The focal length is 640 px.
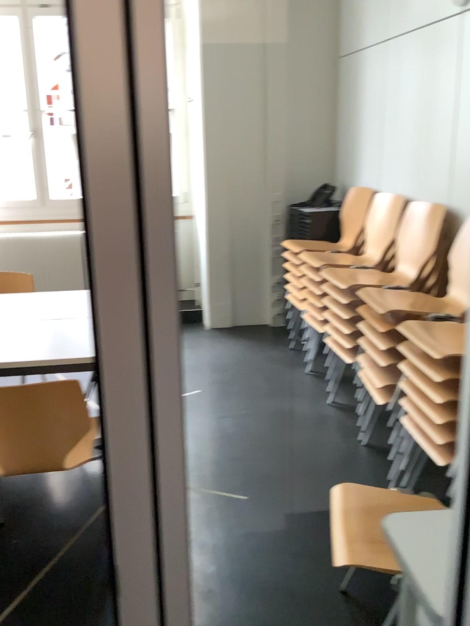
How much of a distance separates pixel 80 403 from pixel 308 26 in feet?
5.34

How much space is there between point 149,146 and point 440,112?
9.24 ft

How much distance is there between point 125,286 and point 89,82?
217 millimetres

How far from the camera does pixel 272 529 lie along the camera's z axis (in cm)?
266

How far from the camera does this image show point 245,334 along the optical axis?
8.06 ft

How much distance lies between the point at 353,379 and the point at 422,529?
53.0 inches

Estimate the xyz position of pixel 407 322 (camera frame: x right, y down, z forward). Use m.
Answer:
(0.66, 0.04, 2.45)

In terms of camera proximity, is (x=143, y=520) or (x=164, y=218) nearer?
(x=164, y=218)

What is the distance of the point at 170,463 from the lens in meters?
0.78

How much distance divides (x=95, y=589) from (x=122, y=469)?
1831 millimetres

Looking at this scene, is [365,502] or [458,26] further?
[458,26]

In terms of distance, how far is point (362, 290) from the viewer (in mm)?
2542

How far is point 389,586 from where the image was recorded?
87.0 inches

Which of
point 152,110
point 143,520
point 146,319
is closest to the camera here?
point 152,110

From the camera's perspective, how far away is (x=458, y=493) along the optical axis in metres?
0.91

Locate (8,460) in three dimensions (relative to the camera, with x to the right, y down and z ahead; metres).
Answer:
(-0.81, 0.53, 2.28)

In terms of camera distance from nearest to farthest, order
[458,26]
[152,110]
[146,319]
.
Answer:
[152,110]
[146,319]
[458,26]

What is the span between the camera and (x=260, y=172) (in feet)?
7.56

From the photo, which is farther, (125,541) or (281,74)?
(281,74)

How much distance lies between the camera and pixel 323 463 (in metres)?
2.84

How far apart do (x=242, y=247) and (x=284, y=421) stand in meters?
0.77

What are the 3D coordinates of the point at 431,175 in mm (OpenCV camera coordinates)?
(1009, -705, 3275)

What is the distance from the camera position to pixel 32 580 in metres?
2.36
